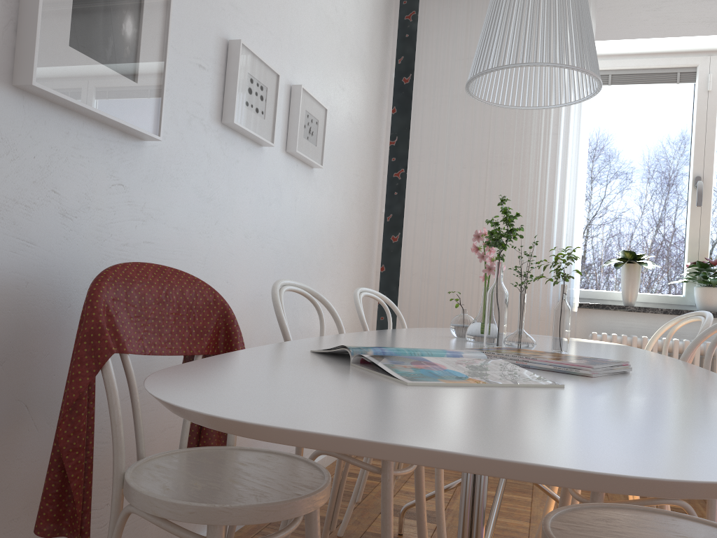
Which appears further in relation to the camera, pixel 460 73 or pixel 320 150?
pixel 460 73

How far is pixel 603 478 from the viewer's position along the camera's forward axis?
456 millimetres

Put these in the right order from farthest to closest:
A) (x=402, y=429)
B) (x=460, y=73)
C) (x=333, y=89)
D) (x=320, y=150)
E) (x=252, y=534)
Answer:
(x=460, y=73), (x=333, y=89), (x=320, y=150), (x=252, y=534), (x=402, y=429)

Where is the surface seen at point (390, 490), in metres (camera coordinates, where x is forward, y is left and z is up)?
(1.58, -0.08, -0.53)

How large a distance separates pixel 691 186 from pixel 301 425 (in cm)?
370

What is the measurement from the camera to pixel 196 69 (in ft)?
6.09

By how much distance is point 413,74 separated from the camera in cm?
390

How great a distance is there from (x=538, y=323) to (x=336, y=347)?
2687 mm

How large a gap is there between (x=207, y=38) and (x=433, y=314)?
2.25m

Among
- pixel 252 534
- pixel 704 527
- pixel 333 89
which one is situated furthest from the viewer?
pixel 333 89

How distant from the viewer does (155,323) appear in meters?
1.36

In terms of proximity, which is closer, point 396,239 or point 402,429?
point 402,429

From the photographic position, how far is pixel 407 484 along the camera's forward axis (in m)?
2.97

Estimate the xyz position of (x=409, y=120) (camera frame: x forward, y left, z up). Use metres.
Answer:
(3.90, -0.32, 1.00)

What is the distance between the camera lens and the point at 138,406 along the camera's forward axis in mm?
1290

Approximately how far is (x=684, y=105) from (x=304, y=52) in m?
2.39

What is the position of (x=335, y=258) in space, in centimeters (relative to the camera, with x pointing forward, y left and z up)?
(316, 12, 11)

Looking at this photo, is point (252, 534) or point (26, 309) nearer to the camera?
point (26, 309)

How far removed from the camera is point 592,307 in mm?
3491

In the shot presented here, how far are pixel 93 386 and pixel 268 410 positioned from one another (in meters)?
0.81

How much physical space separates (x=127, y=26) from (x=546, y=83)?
269 cm

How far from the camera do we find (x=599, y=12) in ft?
11.7

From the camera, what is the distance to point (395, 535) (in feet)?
7.63
